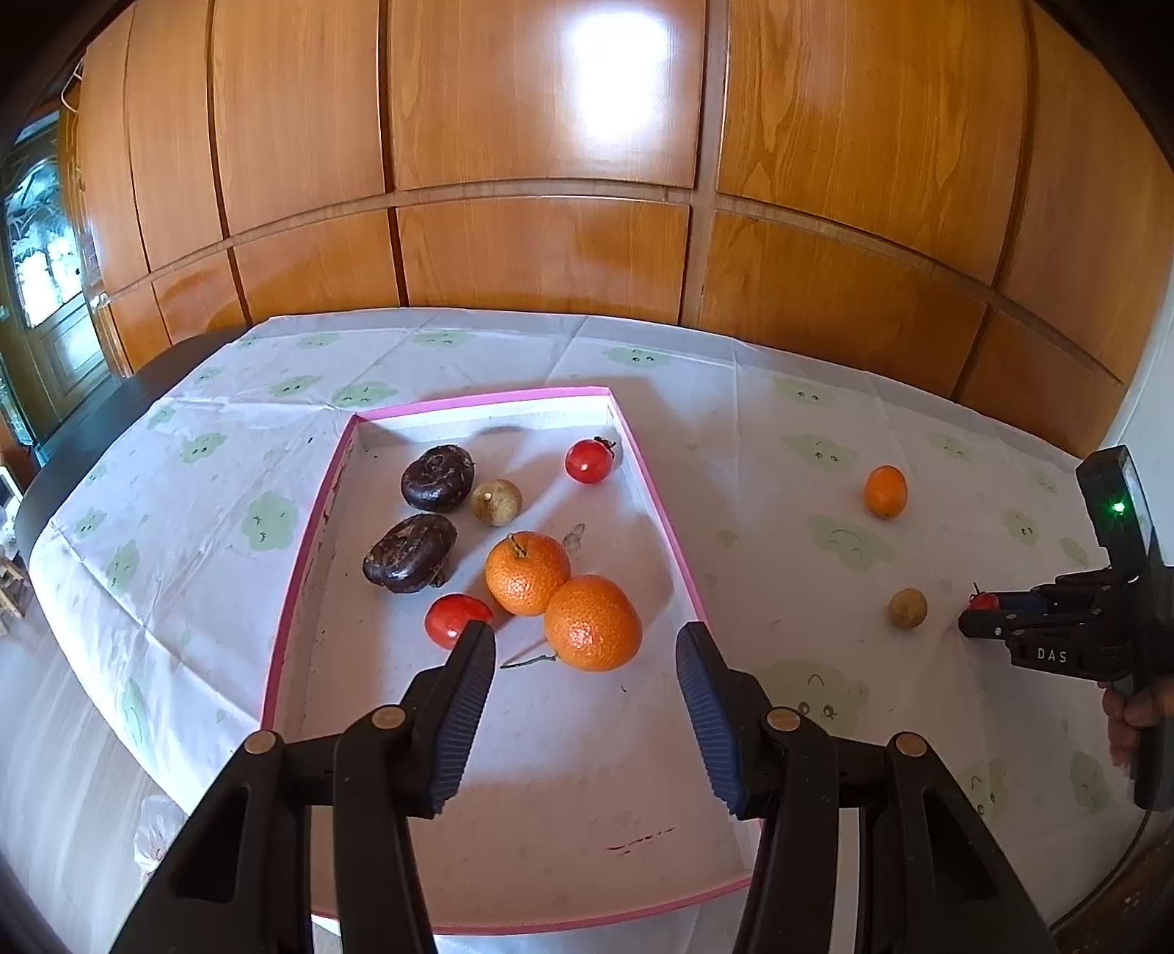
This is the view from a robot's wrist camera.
### Is the small orange fruit at <593, 627>'s width bigger than 80 millimetres? Yes or no?
no

### Can you tell how far the small tan fruit at <495, 501> is from the camera? Answer in mm. No need to be exact.
Maybe 238 millimetres.

### The small tan fruit at <495, 501>: how wide? Answer in mm. No need to be exact.
About 28 millimetres, judging by the image.

### Tell me the distance from the viewpoint to the small orange fruit at <593, 627>. Answer in mm. No need to be exact.
The small orange fruit at <593, 627> sits about 171 millimetres away.

